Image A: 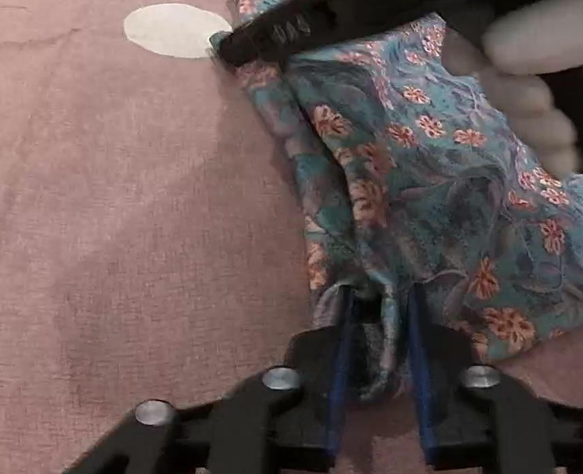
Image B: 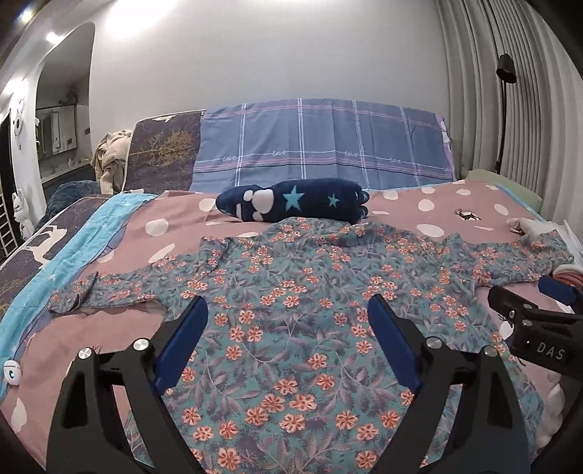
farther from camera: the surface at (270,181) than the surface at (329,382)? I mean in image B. Yep
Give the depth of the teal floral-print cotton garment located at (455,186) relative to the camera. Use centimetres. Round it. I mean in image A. I'd say 16 centimeters.
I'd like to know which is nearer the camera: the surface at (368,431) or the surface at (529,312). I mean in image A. The surface at (368,431) sits closer.
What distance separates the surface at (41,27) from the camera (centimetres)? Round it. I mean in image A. Approximately 19 centimeters.
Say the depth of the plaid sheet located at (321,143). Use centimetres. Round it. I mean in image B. 104 centimeters or so.
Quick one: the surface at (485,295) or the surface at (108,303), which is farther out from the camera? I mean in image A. The surface at (485,295), it's more distant.
